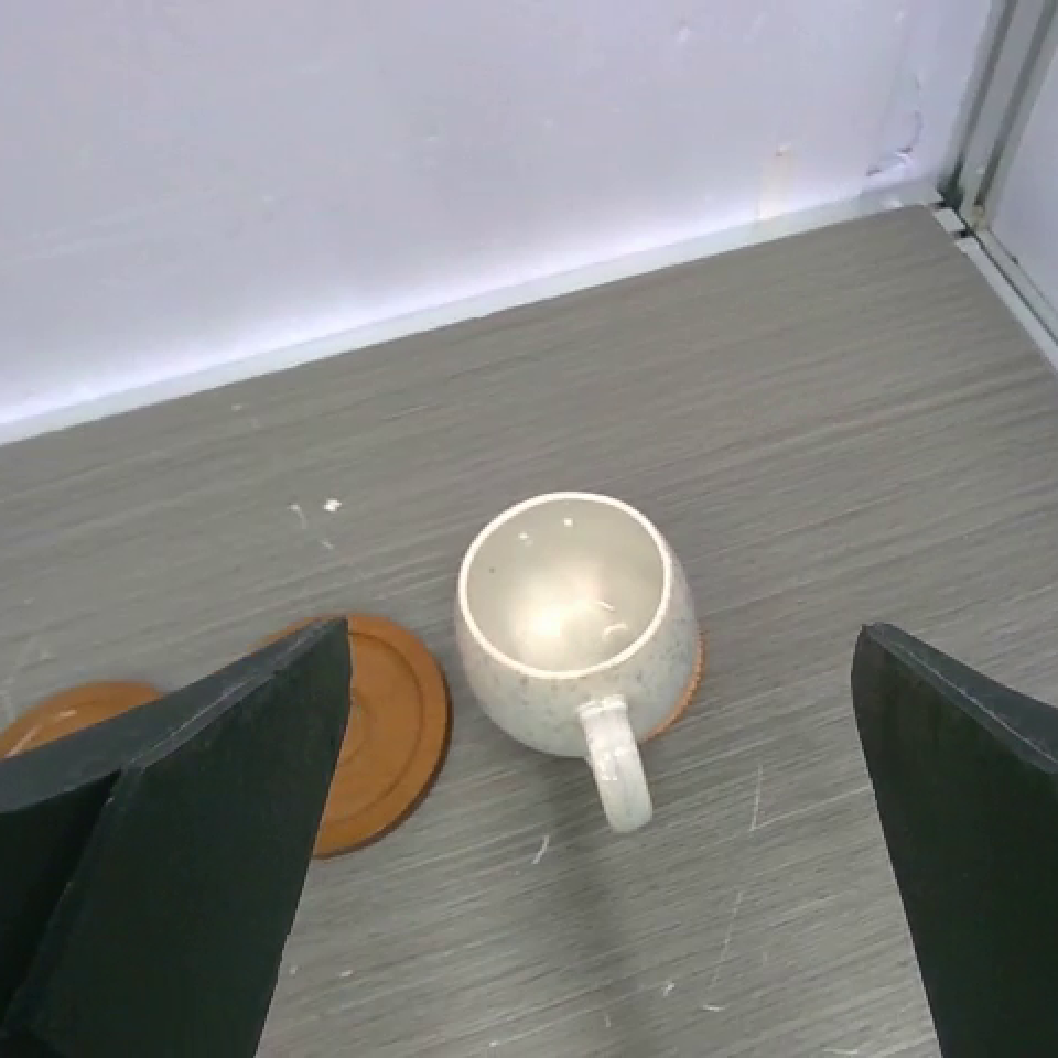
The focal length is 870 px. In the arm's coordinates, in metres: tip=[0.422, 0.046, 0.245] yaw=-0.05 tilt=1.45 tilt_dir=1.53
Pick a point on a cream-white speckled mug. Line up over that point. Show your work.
Cream-white speckled mug: at (574, 607)
Where the gripper would land: (647, 903)
Offset right in the picture ≈ -0.025 m
Offset up in the picture ≈ 0.106 m
Picture right, in the arm's axes = (cos(yaw), sin(yaw)) = (cos(-0.05), sin(-0.05)) = (0.999, -0.050)
Picture up, in the arm's axes = (-sin(yaw), cos(yaw)) = (0.050, 0.999)
Move = offset right × picture right + offset up × picture up = -0.025 × (0.999, -0.050) + 0.106 × (0.050, 0.999) = (-0.020, 0.107) m
New position = tip + move = (0.422, 0.046) + (-0.020, 0.107) = (0.402, 0.153) m
Length of the move = √((-0.020)² + 0.107²) = 0.109 m
Already lined up (within 0.02 m)? 0.109 ≥ 0.02, so no
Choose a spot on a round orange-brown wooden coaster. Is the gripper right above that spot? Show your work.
Round orange-brown wooden coaster: at (80, 706)
Where the gripper would land: (647, 903)
Offset right in the picture ≈ -0.255 m
Offset up in the picture ≈ 0.084 m
Picture right, in the arm's axes = (cos(yaw), sin(yaw)) = (cos(-0.05), sin(-0.05)) = (0.999, -0.050)
Picture up, in the arm's axes = (-sin(yaw), cos(yaw)) = (0.050, 0.999)
Move = offset right × picture right + offset up × picture up = -0.255 × (0.999, -0.050) + 0.084 × (0.050, 0.999) = (-0.251, 0.097) m
New position = tip + move = (0.422, 0.046) + (-0.251, 0.097) = (0.171, 0.143) m
Length of the move = √((-0.251)² + 0.097²) = 0.269 m
Lined up (within 0.02 m)? 0.269 ≥ 0.02, so no
